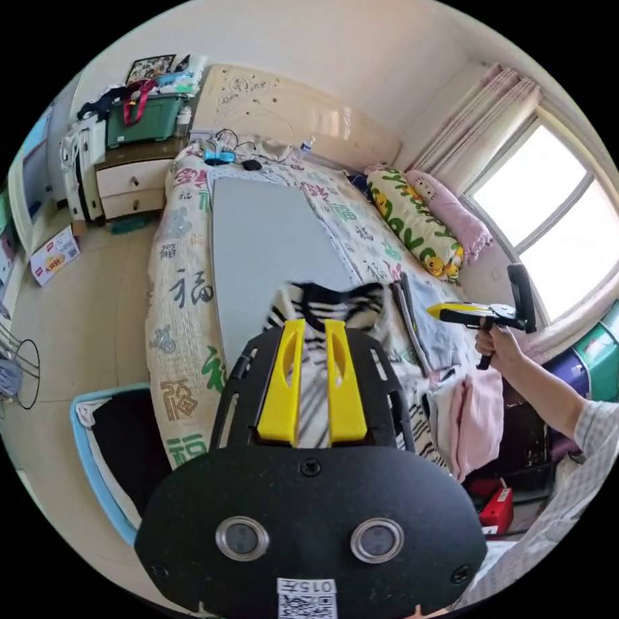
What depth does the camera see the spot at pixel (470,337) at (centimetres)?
94.4 centimetres.
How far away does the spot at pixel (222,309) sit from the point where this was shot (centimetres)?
40.8 centimetres.
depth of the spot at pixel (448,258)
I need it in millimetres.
927 millimetres.
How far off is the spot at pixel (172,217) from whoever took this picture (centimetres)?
50.4 centimetres.
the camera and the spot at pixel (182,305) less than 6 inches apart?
No.
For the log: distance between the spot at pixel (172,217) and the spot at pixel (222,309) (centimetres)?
41.8 centimetres.
